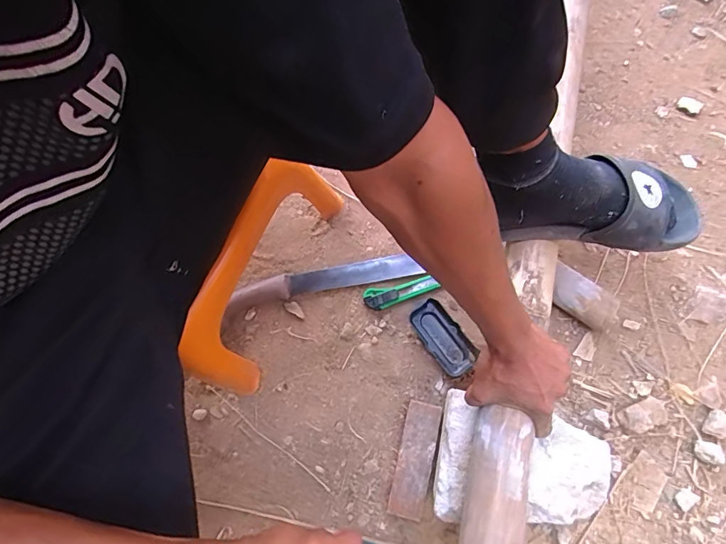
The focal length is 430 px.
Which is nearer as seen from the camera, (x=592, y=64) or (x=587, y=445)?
(x=587, y=445)

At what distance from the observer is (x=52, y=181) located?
0.235 meters

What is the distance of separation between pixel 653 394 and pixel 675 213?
251 mm

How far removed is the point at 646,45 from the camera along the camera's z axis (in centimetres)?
70.1

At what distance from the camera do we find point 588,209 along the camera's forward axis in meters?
0.418

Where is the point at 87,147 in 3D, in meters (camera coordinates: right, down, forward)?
(-0.131, -0.060, 0.223)

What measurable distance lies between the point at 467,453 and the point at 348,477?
0.620ft

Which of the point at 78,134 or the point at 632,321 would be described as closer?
the point at 78,134

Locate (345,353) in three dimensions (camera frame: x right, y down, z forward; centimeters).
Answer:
(-2.2, 11.7, 62.2)

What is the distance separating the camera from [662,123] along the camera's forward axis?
656 mm

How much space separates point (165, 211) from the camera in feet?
1.027

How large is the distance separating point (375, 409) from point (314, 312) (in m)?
0.161

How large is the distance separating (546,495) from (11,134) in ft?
1.753

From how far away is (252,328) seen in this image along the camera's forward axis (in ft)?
2.122

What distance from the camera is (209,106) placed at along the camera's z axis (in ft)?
0.835

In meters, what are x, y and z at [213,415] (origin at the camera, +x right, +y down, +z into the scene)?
(-0.204, 0.199, 0.623)

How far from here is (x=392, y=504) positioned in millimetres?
539

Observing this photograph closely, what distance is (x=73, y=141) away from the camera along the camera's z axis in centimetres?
21.7

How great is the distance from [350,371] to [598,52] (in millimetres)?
677

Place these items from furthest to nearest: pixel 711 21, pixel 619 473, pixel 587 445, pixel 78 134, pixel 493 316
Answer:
pixel 711 21, pixel 619 473, pixel 587 445, pixel 493 316, pixel 78 134

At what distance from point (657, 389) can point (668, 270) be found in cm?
17.4

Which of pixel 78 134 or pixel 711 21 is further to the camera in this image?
pixel 711 21

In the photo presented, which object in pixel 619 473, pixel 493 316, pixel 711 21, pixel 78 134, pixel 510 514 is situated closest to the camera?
pixel 78 134
